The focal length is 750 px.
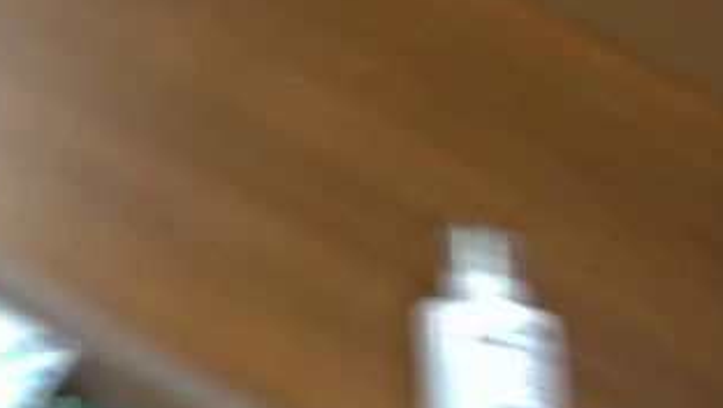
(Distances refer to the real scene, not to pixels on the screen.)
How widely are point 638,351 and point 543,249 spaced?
82mm

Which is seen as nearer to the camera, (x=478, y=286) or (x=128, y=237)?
(x=128, y=237)

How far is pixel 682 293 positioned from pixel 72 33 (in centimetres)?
42.7

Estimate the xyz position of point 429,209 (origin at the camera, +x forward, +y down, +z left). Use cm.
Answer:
(49.5, 0.3, -4.1)

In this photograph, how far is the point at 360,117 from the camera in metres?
0.503

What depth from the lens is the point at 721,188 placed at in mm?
558

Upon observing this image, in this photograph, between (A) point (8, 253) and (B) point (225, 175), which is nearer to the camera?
(A) point (8, 253)

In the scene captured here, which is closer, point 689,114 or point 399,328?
point 399,328

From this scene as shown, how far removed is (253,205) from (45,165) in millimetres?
131

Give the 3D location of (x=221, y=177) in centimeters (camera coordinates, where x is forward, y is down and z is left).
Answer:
(46.4, -1.7, 8.8)

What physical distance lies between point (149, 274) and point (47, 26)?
0.182m

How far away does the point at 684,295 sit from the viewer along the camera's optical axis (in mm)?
523

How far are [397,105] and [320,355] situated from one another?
175 millimetres

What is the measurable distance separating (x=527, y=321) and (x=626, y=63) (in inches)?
8.31

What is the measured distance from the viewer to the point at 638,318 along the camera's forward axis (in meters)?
0.508

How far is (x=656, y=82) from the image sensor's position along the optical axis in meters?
0.575

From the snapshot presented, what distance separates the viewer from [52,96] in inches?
17.75

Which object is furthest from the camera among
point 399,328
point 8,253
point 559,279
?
point 559,279

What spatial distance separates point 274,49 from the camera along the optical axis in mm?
503

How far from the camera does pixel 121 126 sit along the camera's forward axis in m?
0.457

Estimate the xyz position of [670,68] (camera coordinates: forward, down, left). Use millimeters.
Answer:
(569, -96, -212)

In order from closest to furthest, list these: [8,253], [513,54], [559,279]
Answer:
[8,253] < [559,279] < [513,54]

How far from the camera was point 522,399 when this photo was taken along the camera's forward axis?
46.9cm
